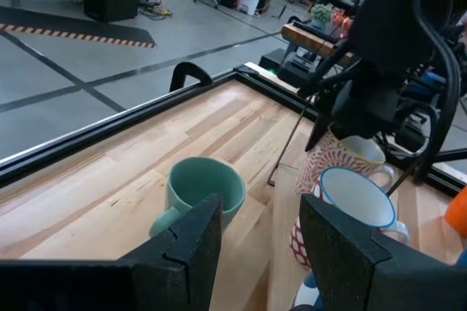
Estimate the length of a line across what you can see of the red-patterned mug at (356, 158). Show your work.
True span ≈ 9.8 cm
Endpoints: (305, 161), (385, 157)
Span in pixels = √((385 − 305)² + (161 − 157)²) = 80 px
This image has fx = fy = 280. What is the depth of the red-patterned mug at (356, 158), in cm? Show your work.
Distance from the camera = focal length × true span / span in pixels = 280 × 9.8 / 80 = 34.3 cm
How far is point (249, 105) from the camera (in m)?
0.707
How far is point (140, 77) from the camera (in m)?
2.481
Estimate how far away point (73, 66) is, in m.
2.255
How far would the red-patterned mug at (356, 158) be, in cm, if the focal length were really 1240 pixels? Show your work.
Distance from the camera = focal length × true span / span in pixels = 1240 × 9.8 / 80 = 151.9 cm
